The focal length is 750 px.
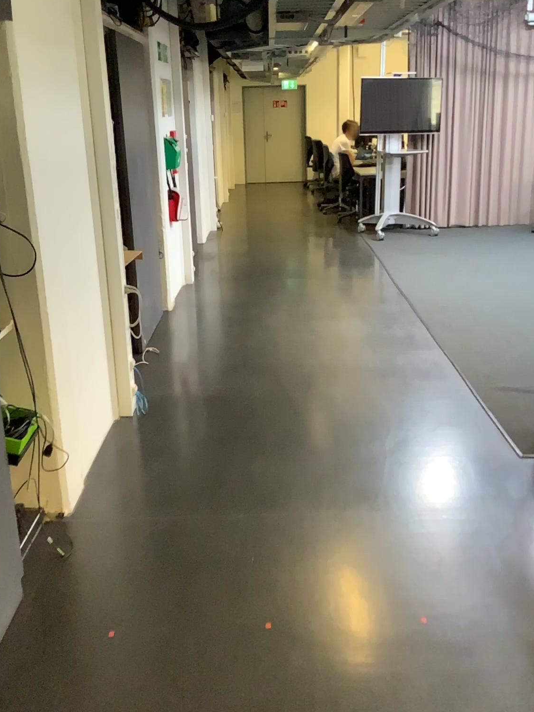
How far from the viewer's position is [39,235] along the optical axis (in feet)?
9.41

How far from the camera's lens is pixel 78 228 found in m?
3.37

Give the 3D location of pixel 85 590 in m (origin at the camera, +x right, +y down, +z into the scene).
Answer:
(-0.62, 0.80, 2.62)

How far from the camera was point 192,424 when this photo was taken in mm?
3990

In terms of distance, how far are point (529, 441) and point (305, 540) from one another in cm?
142

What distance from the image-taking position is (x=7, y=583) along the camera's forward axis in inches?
97.2

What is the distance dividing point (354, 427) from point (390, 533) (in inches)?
40.2

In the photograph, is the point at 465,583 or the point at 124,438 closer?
the point at 465,583

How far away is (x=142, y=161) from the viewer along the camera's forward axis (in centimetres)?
488

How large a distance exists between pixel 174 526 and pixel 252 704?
98 centimetres

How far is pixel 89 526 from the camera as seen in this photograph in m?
3.01

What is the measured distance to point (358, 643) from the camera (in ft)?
7.70

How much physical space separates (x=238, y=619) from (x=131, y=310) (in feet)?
7.33

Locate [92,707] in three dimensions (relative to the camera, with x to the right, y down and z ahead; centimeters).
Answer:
(-48, 97, 213)

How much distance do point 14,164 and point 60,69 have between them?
0.77m

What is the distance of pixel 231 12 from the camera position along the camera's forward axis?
3.38 m

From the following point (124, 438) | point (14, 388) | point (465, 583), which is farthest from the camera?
point (124, 438)

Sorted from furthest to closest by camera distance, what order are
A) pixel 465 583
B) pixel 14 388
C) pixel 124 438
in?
pixel 124 438
pixel 14 388
pixel 465 583

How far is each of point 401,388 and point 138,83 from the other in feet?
8.31

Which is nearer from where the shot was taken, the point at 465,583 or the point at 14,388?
the point at 465,583

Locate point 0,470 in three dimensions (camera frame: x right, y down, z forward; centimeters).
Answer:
(-86, 37, 247)

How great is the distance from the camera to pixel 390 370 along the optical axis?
4658 millimetres
